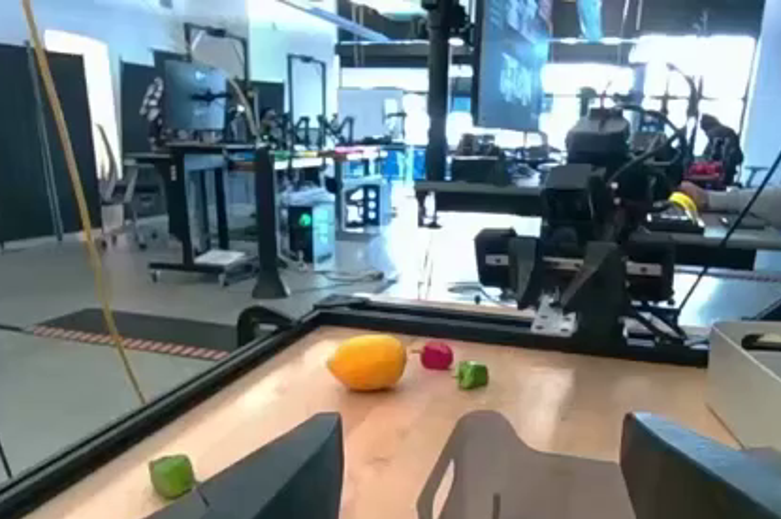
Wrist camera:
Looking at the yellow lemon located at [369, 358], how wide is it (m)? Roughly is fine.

0.08 m.

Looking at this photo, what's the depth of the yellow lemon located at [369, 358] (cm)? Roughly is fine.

61 cm.

